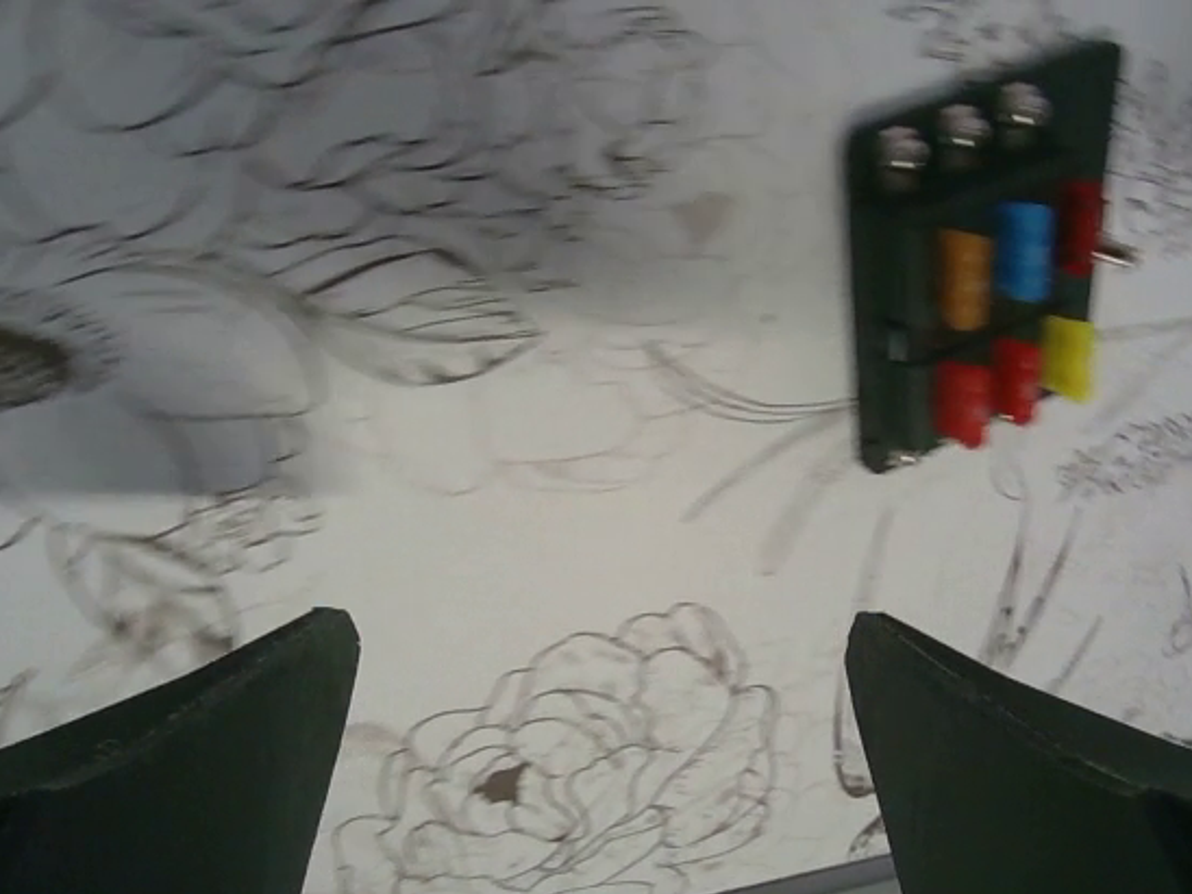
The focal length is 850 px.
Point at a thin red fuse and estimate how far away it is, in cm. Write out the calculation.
Location: (962, 381)
Edge pixels: (960, 442), (965, 364)
Apparent size = √((965 − 960)² + (442 − 364)²) = 78 px
Real size ≈ 1.8 cm
Depth = focal length × real size / apparent size = 850 × 1.8 / 78 = 19.6 cm
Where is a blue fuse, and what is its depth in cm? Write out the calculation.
Location: (1025, 222)
Edge pixels: (1021, 300), (1029, 203)
Apparent size = √((1029 − 1021)² + (300 − 203)²) = 97 px
Real size ≈ 1.9 cm
Depth = focal length × real size / apparent size = 850 × 1.9 / 97 = 16.6 cm
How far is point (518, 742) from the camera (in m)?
0.228
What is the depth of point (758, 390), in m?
0.199
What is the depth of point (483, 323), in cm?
16.6
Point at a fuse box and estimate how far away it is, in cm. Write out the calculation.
Location: (977, 183)
Edge pixels: (981, 79), (996, 422)
Apparent size = √((996 − 981)² + (422 − 79)²) = 343 px
Real size ≈ 7.3 cm
Depth = focal length × real size / apparent size = 850 × 7.3 / 343 = 18.1 cm
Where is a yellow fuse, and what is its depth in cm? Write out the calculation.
Location: (1069, 338)
Edge pixels: (1067, 396), (1071, 320)
Apparent size = √((1071 − 1067)² + (396 − 320)²) = 76 px
Real size ≈ 1.7 cm
Depth = focal length × real size / apparent size = 850 × 1.7 / 76 = 19.0 cm
